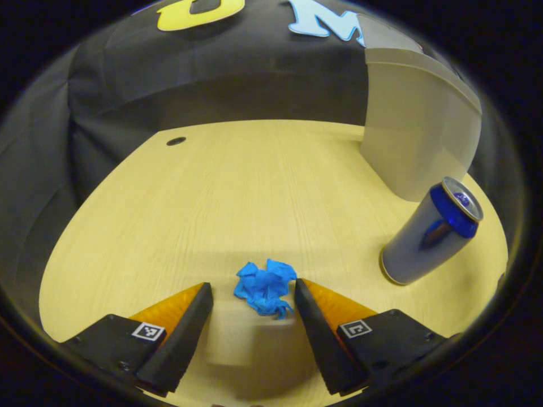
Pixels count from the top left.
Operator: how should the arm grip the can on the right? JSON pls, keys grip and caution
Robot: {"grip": "close gently around the sides of the body", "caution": "thin metal can dent, and keep it level in case there's liquid inside"}
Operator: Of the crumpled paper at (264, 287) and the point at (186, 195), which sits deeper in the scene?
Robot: point at (186, 195)
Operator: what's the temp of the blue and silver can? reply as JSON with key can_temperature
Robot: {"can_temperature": "can't tell from a photo"}
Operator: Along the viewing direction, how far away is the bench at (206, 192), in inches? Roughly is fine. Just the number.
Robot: 11
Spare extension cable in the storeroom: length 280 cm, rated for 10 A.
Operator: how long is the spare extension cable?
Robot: 280 cm
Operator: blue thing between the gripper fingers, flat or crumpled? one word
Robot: Crumpled
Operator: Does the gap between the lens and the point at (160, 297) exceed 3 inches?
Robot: yes
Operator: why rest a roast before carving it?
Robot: Resting lets the juices settle back into the meat, so less runs out when you cut it.
